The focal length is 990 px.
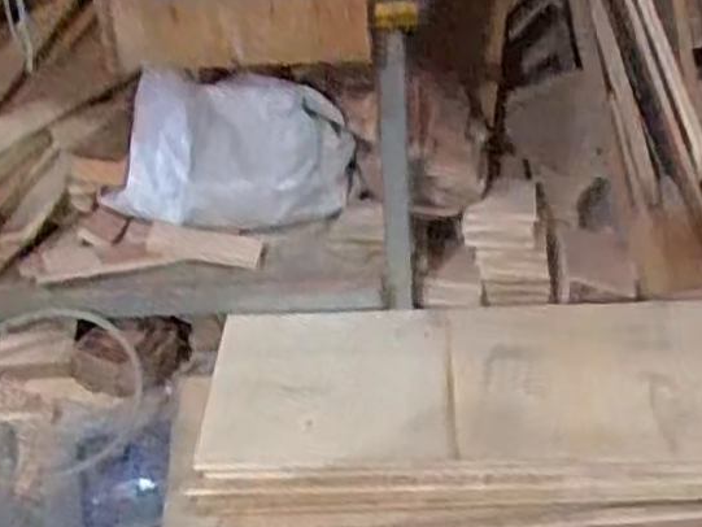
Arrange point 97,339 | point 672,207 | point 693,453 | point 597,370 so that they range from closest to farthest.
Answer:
point 693,453, point 597,370, point 97,339, point 672,207

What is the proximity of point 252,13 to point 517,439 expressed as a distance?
0.448 m

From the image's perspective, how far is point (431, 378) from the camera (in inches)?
38.18

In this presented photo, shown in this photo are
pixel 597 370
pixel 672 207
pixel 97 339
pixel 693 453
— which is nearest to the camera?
pixel 693 453

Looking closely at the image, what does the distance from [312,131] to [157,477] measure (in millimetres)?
404

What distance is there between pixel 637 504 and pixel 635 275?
0.367m

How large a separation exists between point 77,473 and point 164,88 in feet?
1.344

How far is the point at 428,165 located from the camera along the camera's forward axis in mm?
1114

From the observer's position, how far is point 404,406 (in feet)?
2.975

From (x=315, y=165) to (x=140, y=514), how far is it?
42.0cm

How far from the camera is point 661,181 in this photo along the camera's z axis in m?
1.182

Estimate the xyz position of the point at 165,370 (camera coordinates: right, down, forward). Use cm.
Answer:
(-21.2, 12.2, 112.2)

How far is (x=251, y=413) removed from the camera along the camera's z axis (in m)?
0.928

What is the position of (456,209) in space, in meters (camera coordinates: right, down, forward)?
(0.123, -0.063, 1.153)

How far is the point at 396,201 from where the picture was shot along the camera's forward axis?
43.42 inches

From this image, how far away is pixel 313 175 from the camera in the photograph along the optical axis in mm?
1107

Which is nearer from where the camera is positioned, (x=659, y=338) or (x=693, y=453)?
(x=693, y=453)

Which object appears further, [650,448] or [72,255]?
[72,255]

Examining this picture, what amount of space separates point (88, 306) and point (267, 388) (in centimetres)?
24.4

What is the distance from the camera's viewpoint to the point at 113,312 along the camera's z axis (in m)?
1.081

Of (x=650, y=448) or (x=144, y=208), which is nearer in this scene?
(x=650, y=448)

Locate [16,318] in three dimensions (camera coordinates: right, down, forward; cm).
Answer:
(-36.9, 6.1, 108.0)

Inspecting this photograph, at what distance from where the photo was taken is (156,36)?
924 mm
